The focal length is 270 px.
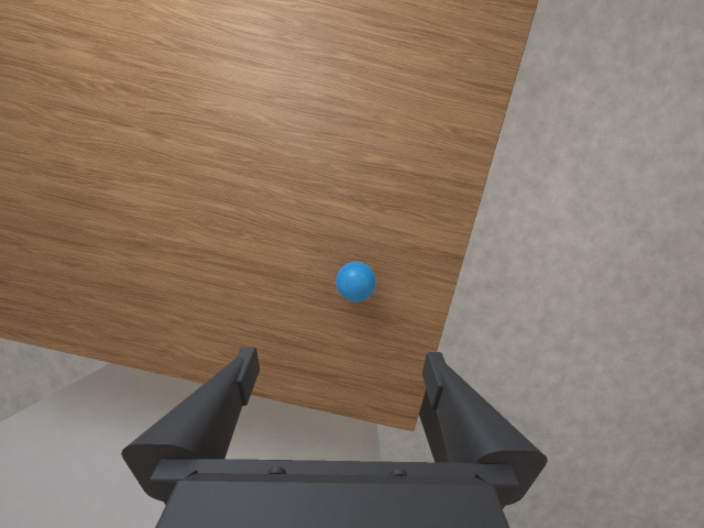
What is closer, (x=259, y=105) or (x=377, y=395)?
(x=259, y=105)

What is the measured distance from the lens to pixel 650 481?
4.415 feet

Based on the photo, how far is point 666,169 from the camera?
1.16 meters

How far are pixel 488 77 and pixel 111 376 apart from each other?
1.20 meters

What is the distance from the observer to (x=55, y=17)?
43.7 centimetres

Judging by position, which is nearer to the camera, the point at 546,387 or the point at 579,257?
the point at 579,257

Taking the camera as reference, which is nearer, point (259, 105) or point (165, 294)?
point (259, 105)

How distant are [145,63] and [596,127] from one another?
5.170ft

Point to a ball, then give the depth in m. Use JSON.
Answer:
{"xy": [355, 282], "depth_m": 0.415}

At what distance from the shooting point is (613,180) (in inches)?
45.98

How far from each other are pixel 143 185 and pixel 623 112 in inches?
68.15

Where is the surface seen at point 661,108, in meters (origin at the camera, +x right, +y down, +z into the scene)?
(1.309, -0.658, 1.127)

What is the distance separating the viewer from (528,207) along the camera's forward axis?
118.9cm

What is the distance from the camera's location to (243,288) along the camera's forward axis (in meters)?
0.49

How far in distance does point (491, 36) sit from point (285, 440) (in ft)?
3.21

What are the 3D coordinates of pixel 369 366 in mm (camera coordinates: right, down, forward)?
(32, 194, 503)

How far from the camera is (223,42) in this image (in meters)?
0.44

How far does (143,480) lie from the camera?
85 mm
